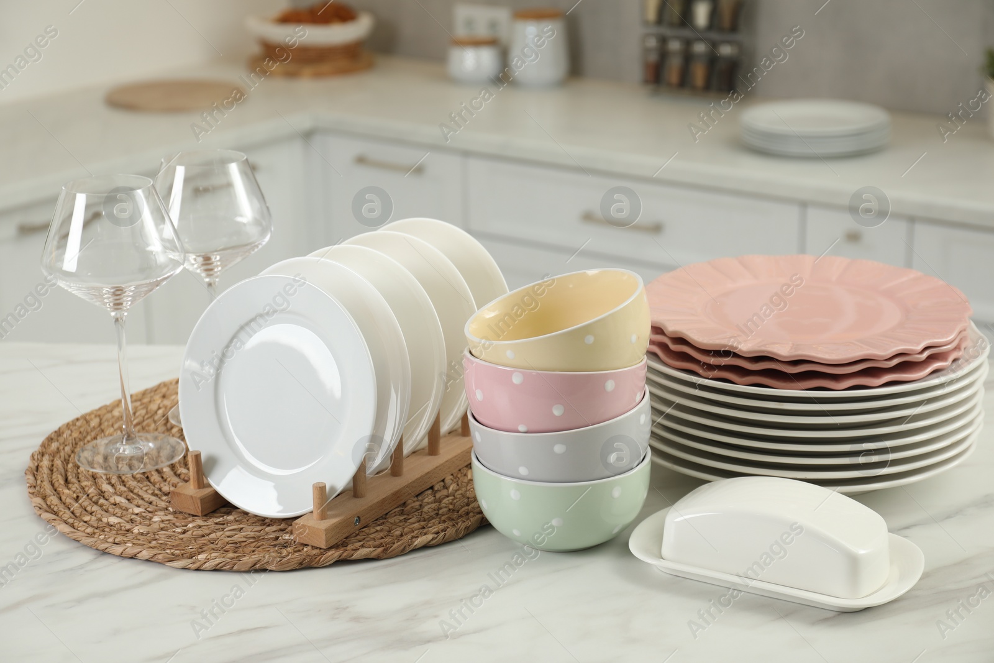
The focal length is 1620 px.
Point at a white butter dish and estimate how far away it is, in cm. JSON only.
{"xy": [781, 543], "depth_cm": 113.0}
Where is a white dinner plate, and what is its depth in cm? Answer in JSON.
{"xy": [813, 402], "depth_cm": 124.0}
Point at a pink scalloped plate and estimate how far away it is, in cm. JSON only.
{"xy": [807, 306], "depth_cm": 136.5}
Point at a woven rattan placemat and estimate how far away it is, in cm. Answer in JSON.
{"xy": [216, 531], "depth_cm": 123.5}
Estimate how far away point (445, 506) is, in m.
1.27
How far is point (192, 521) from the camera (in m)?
1.25
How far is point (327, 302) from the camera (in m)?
1.22
